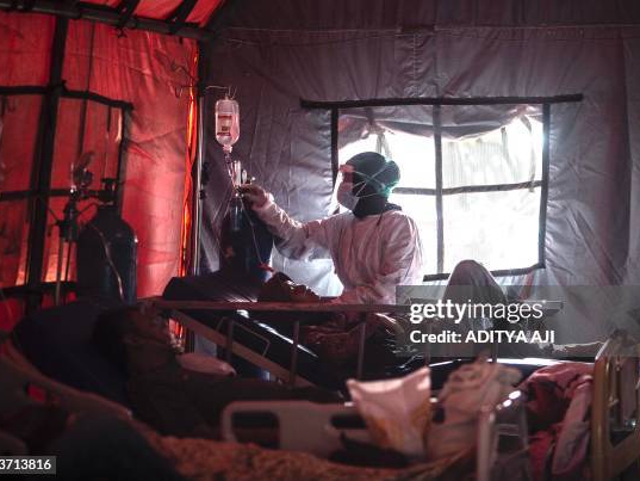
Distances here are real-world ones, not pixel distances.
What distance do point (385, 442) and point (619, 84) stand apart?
175 inches

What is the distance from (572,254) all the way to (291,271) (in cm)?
180

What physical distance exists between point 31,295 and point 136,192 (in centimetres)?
111

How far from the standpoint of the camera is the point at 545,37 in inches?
266

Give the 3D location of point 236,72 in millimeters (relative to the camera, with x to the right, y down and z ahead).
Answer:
(-534, -1077, 6904)

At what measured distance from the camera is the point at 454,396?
9.65 feet

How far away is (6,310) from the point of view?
526 cm

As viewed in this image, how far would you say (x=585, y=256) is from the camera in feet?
22.3

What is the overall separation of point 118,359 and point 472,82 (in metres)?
3.83

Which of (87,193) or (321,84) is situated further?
(321,84)

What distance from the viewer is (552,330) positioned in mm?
6655

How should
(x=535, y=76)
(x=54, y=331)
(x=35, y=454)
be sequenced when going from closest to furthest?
(x=35, y=454) → (x=54, y=331) → (x=535, y=76)

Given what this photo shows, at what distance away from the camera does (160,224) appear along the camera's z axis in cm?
651

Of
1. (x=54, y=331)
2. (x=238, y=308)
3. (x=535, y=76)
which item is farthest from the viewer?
(x=535, y=76)

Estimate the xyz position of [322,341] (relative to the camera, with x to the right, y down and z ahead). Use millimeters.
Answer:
(11, 465, 4945)

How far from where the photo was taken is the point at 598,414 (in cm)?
361

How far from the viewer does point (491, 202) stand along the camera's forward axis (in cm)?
696

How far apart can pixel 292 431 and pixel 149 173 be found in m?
3.47

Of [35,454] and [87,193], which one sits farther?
[87,193]

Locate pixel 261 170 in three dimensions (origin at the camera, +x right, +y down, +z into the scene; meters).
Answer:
(-0.38, -0.45, 6.95)

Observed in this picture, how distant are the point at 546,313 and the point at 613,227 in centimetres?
164

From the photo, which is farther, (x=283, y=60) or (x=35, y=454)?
(x=283, y=60)

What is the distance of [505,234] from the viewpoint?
695cm
